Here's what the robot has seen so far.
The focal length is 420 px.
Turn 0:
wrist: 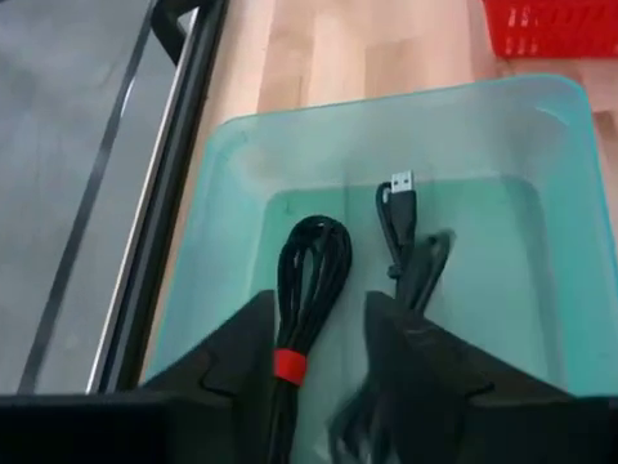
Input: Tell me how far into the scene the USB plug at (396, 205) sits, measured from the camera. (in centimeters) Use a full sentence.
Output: The USB plug at (396, 205) is at a depth of 26.0 cm.
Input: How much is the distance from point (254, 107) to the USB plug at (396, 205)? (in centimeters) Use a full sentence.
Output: As the crow flies, point (254, 107) to the USB plug at (396, 205) is 16.7 cm.
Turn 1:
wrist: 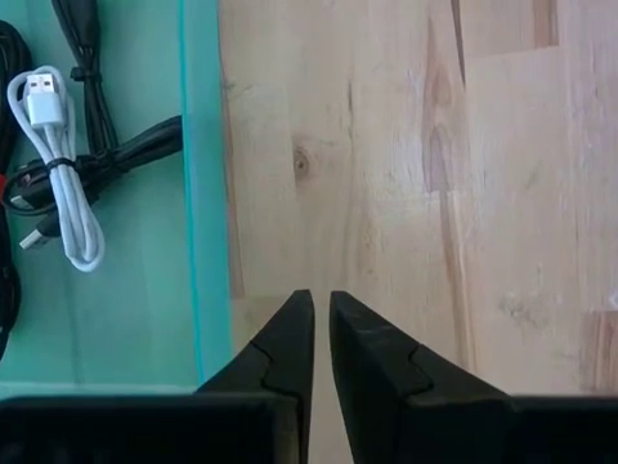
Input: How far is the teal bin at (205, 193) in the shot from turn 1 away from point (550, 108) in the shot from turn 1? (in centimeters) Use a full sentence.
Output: Measured point to point, the teal bin at (205, 193) in the shot from turn 1 and point (550, 108) in the shot from turn 1 are 18.1 cm apart.
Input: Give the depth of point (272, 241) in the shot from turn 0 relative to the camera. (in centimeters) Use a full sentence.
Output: Along the camera's viewing axis, point (272, 241) in the shot from turn 0 is 29.4 cm out.
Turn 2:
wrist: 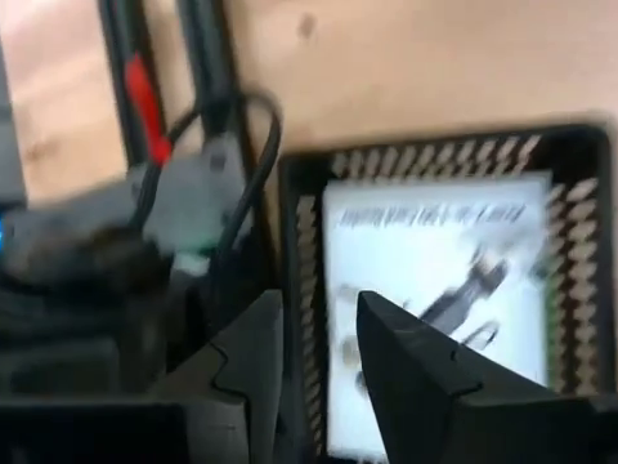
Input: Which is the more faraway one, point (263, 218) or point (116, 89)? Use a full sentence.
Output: Depth comparison of point (263, 218) and point (116, 89): the farther is point (116, 89).
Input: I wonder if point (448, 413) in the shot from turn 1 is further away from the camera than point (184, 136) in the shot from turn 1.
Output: No.
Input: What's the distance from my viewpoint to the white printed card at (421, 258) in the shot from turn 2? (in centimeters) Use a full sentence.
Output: The white printed card at (421, 258) in the shot from turn 2 sits 20.9 cm from the camera.
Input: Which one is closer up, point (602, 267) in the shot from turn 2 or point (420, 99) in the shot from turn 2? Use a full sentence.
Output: Between point (420, 99) in the shot from turn 2 and point (602, 267) in the shot from turn 2, the nearer to the camera turns out to be point (602, 267) in the shot from turn 2.
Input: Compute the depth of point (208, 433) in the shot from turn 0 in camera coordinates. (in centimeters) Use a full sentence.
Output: The camera's distance to point (208, 433) in the shot from turn 0 comes out to 4.2 cm.
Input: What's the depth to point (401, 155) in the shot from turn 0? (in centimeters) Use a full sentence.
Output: Point (401, 155) in the shot from turn 0 appears at a camera distance of 26.6 cm.
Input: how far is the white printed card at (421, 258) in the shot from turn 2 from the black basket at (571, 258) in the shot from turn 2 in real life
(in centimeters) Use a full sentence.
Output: The distance from the black basket at (571, 258) in the shot from turn 2 to the white printed card at (421, 258) in the shot from turn 2 is 6.4 cm.
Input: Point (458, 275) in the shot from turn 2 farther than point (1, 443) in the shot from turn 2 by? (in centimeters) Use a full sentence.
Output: Taking point (1, 443) in the shot from turn 2 as the reference, point (458, 275) in the shot from turn 2 is farther away by 17.1 cm.
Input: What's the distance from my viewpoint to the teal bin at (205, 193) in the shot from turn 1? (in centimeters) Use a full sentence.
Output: From the lens, the teal bin at (205, 193) in the shot from turn 1 is about 22.8 cm away.
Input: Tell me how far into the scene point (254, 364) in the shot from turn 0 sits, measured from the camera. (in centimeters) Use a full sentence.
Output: The distance from the camera to point (254, 364) in the shot from turn 0 is 6.7 cm.
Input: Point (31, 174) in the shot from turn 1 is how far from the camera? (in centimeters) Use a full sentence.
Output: Point (31, 174) in the shot from turn 1 sits 22.6 cm from the camera.
